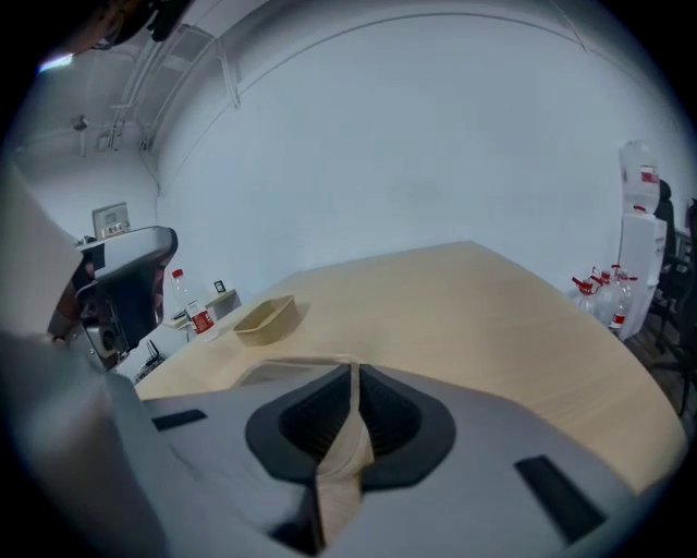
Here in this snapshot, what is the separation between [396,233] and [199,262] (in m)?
1.913

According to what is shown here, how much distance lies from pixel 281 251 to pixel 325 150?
65.2 cm

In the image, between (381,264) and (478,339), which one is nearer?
(478,339)

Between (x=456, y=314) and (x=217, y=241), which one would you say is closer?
(x=456, y=314)

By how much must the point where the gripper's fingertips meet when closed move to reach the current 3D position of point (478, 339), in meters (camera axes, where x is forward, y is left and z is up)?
(0.095, -0.196, -0.028)

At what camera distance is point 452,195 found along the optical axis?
2.083 ft

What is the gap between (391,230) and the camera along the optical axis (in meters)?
0.780

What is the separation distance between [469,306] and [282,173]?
1.079m

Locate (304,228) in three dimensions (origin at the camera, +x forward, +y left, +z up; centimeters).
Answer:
(91.1, 27.4, 33.0)

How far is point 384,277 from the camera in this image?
53.0 cm

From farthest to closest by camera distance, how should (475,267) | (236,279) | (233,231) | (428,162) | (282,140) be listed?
(236,279)
(233,231)
(282,140)
(428,162)
(475,267)

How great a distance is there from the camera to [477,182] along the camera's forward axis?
0.574 m

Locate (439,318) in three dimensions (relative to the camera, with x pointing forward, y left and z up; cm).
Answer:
(27.3, -16.0, -6.2)

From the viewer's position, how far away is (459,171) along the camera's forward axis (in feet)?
1.913

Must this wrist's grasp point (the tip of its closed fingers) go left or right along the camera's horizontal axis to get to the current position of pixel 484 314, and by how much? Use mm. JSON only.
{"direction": "right", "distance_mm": 241}

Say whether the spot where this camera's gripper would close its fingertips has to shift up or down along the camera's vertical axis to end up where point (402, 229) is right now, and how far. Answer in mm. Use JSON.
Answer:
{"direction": "up", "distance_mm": 325}

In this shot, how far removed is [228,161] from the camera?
2.822 ft

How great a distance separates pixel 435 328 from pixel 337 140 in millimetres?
933

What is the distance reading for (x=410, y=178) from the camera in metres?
0.661

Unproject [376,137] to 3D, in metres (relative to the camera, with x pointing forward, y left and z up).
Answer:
(0.624, -0.120, 0.700)

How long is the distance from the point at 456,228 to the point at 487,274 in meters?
0.433

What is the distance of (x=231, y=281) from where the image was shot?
4.288 feet

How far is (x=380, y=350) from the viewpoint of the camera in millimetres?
249

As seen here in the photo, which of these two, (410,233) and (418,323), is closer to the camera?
(418,323)

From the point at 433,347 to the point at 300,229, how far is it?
3.023ft

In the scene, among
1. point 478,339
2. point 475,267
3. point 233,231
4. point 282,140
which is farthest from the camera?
point 233,231

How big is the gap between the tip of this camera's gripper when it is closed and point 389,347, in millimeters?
165
